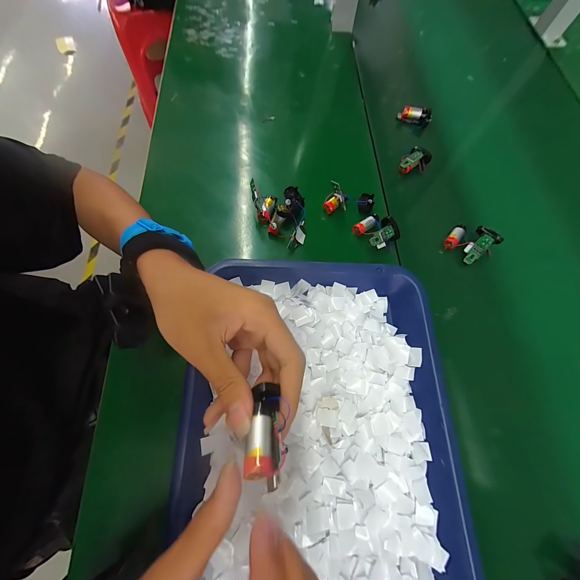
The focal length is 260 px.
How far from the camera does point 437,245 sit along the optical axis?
1.061 metres

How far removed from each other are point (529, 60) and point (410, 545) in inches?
36.56

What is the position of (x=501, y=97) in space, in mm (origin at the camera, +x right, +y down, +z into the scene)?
(540, -491, 657)

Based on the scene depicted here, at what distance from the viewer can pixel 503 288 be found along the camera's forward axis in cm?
96.9

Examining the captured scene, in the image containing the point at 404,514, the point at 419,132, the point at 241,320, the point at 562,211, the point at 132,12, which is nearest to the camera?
the point at 241,320

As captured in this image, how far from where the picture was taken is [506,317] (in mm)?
965

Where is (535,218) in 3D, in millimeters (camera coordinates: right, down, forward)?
(818, -239, 860)

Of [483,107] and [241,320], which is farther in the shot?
[483,107]

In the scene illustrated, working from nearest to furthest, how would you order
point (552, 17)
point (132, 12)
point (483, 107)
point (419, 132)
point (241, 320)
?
point (241, 320)
point (419, 132)
point (552, 17)
point (483, 107)
point (132, 12)

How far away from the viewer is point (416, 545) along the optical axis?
224 mm

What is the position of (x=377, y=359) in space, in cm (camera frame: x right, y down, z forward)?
(9.4, 7.4, 27.5)

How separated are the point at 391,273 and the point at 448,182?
815 millimetres

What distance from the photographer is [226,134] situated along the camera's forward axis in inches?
15.28

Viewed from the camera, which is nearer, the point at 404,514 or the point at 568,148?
the point at 404,514

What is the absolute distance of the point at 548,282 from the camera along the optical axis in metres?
0.896

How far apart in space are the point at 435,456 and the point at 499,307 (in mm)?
990

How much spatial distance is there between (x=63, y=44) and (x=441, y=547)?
2.646 m

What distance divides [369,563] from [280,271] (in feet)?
0.899

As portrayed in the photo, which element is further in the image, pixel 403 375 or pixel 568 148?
pixel 568 148

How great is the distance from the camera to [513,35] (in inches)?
22.90

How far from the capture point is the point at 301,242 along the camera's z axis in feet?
1.096

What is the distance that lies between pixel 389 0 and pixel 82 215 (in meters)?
0.808

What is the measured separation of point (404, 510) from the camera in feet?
0.763
